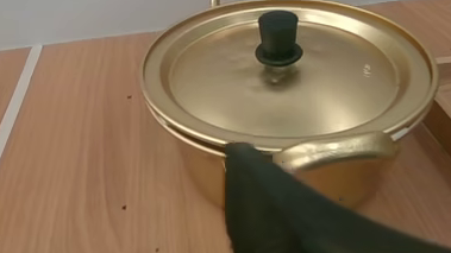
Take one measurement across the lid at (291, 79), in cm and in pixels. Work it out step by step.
Actual size ~ 16.6 cm
Opposite edges: (163, 33), (414, 123)
Apparent size = sqrt((414 - 163)**2 + (123 - 33)**2) = 267 px
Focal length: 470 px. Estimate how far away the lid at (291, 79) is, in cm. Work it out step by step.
Distance from the camera = focal length * actual size / apparent size = 470 * 16.6 / 267 = 29.2 cm
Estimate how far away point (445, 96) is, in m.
0.33
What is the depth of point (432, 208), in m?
0.26
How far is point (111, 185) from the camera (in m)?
0.32
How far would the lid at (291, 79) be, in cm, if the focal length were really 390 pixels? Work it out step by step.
Distance from the camera = focal length * actual size / apparent size = 390 * 16.6 / 267 = 24.2 cm
